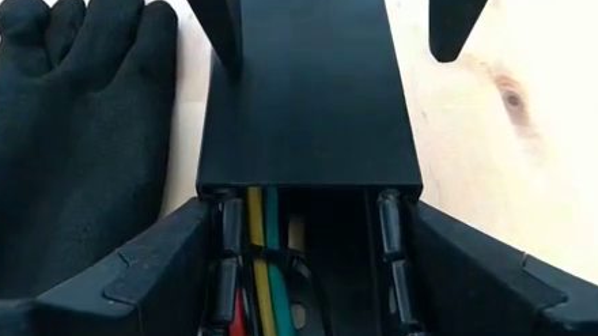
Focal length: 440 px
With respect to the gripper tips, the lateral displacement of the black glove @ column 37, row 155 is 87 mm left.
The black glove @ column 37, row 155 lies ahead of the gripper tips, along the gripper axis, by 38 mm.
